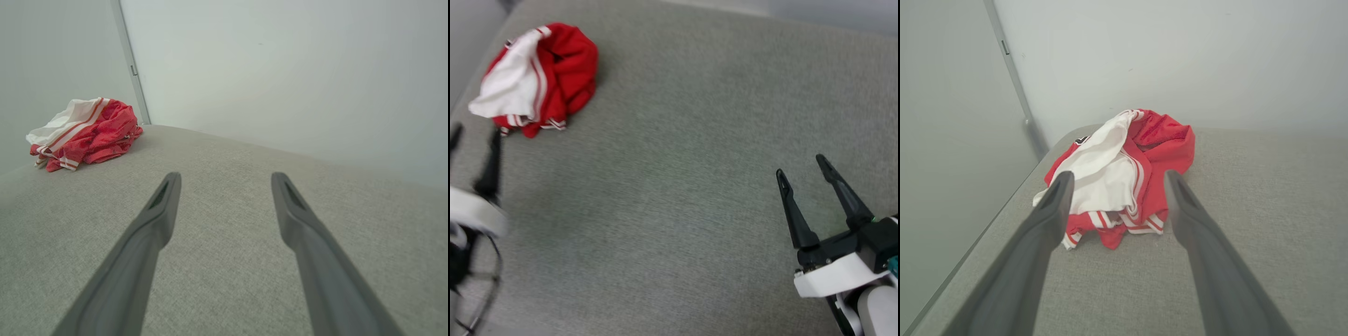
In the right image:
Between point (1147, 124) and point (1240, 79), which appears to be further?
point (1240, 79)

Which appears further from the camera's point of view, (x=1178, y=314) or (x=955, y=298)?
(x=955, y=298)

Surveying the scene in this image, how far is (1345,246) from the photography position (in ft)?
0.710

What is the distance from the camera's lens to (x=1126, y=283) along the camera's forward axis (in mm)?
215

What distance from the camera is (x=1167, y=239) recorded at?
0.243 metres

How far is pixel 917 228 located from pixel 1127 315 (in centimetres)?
49.0

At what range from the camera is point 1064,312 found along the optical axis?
203 mm

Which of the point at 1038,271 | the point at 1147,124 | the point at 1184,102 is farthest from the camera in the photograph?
the point at 1184,102

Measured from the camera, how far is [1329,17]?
0.412 meters

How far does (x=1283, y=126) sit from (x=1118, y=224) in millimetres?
549

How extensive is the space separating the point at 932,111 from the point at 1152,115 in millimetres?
456

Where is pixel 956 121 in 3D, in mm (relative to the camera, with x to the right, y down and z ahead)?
(-376, -105, 509)

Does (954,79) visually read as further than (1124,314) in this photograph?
Yes

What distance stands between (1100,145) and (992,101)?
50.2 cm

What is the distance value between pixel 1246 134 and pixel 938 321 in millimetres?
490

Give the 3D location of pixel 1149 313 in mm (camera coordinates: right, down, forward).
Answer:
(21, 122, 194)

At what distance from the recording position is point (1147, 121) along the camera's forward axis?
0.963 feet

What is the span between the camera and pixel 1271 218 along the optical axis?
24.9 centimetres

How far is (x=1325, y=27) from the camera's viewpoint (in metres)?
0.424

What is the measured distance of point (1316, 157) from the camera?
1.081 feet

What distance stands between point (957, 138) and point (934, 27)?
226 millimetres

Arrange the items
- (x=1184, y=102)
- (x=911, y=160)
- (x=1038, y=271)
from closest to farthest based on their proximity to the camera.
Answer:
(x=1038, y=271)
(x=911, y=160)
(x=1184, y=102)

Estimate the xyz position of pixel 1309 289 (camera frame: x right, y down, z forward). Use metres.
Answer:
(0.161, 0.105, 0.192)
